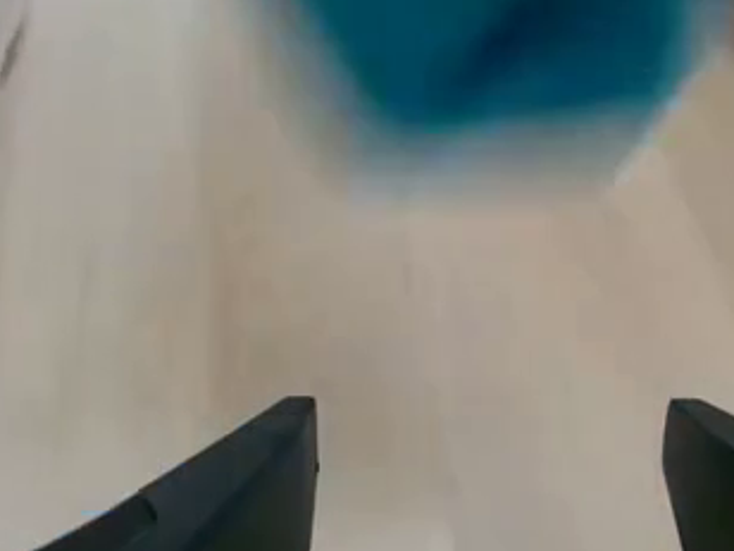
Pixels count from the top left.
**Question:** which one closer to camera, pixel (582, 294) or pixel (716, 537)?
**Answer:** pixel (716, 537)

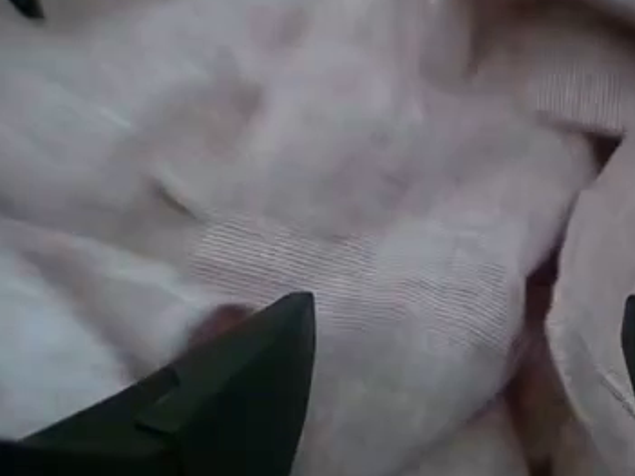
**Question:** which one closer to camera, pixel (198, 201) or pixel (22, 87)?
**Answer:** pixel (198, 201)

